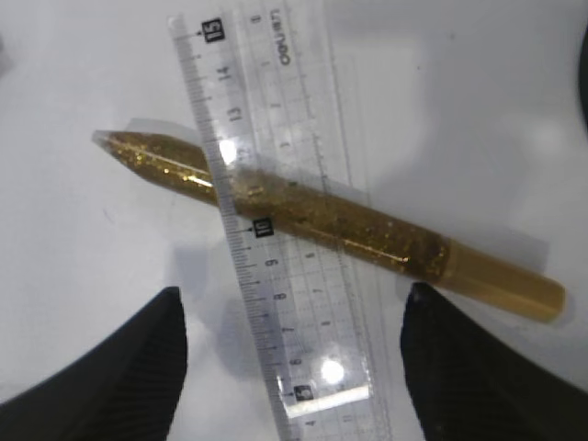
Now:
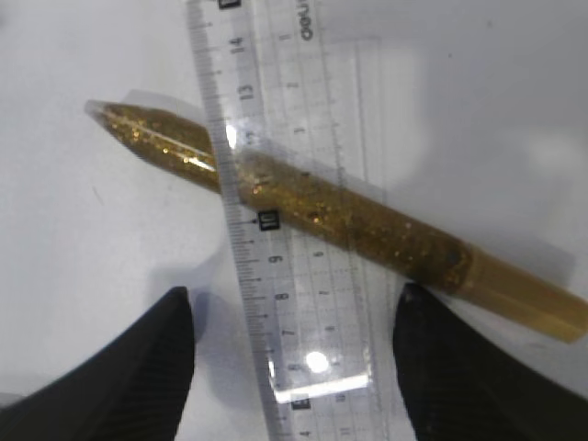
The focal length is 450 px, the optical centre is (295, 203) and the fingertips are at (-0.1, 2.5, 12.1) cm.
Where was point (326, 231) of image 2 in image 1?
[316, 233]
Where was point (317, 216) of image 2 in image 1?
[306, 221]
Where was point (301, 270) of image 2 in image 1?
[296, 271]
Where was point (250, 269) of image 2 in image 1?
[249, 273]
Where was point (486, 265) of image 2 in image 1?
[463, 256]
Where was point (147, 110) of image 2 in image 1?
[148, 136]
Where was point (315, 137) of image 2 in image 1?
[299, 149]
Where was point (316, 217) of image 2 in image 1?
[305, 221]
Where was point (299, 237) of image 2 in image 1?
[291, 241]
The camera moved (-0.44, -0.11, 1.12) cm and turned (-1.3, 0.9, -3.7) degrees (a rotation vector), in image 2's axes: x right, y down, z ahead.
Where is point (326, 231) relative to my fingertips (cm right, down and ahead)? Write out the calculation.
Match in image 1: (316, 233)
Lens distortion: small
Corrected for the turn = (316, 233) rotated by (1.3, -0.9, 3.7) degrees = (307, 224)
Shift in x = 307 - 326 = -19 px
Pixels from centre = 307 - 295 = 12 px
Depth = (focal length * move right - pixels from centre * move ahead) / shift = (450 * (-0.44) - 12 * 1.12) / (-19) = (-198 - 13.44) / (-19) = -211.44 / (-19) = 11.1 cm
Right of the camera = (x - centre x) * depth / focal length = (326 - 295) * 11.1 / 450 = 0.8 cm
Down from the camera = (y - centre y) * depth / focal length = (231 - 203) * 11.1 / 450 = 0.7 cm
Offset = (right, down, depth) - fingertips = (0.8, 0.7, 11.1) - (-0.1, 2.5, 12.1) = (0.9, -1.8, -1.0) cm
Between the fingers? no
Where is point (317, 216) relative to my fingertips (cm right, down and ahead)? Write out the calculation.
Match in image 1: (306, 221)
Lens distortion: small
Corrected for the turn = (306, 221) rotated by (1.3, -0.9, 3.7) degrees = (298, 211)
Shift in x = 298 - 317 = -19 px
Pixels from centre = 298 - 295 = 3 px
Depth = (focal length * move right - pixels from centre * move ahead) / shift = (450 * (-0.44) - 3 * 1.12) / (-19) = (-198 - 3.36) / (-19) = -201.36 / (-19) = 10.6 cm
Right of the camera = (x - centre x) * depth / focal length = (317 - 295) * 10.6 / 450 = 0.5 cm
Down from the camera = (y - centre y) * depth / focal length = (216 - 203) * 10.6 / 450 = 0.3 cm
Offset = (right, down, depth) - fingertips = (0.5, 0.3, 10.6) - (-0.1, 2.5, 12.1) = (0.6, -2.2, -1.5) cm
Between the fingers? no
